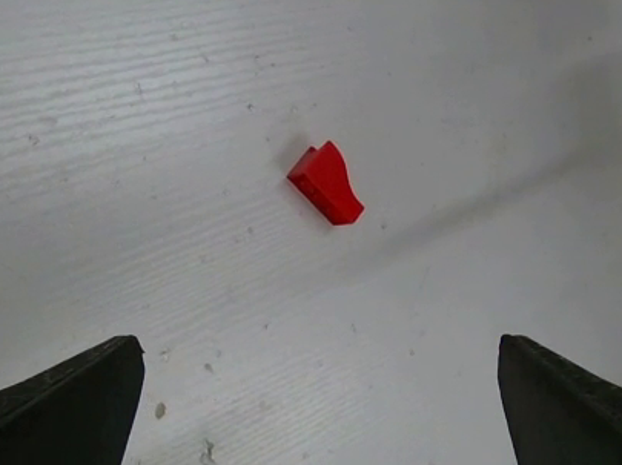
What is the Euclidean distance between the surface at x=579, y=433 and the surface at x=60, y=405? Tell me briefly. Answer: Looks like 9.1 centimeters.
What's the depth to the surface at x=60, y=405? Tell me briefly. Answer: The depth is 10.8 centimeters.
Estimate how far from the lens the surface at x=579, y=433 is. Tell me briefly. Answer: 9.6 centimeters or so.
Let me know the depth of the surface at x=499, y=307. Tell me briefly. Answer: Looks like 32.0 centimeters.
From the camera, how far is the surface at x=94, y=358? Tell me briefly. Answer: The depth is 12.6 centimeters.
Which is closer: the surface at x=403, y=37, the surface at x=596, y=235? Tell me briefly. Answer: Looks like the surface at x=403, y=37.
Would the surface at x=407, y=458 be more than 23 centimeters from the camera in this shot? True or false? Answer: True.
